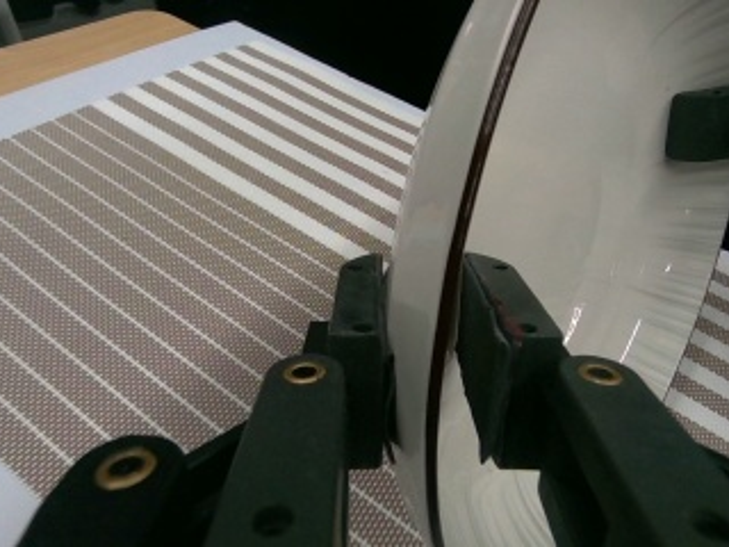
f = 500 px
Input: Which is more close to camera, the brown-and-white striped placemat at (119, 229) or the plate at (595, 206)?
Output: plate
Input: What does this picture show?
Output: A dark gripper is holding a white plate with a brown rim upright above a brown-and-white striped placemat on a table.
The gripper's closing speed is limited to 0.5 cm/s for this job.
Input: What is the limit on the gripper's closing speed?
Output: 0.5 cm/s
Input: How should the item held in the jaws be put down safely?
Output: Keep a steady, gentle grip and lower it slowly so it doesn't slip or chip.
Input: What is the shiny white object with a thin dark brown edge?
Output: It is a plate.
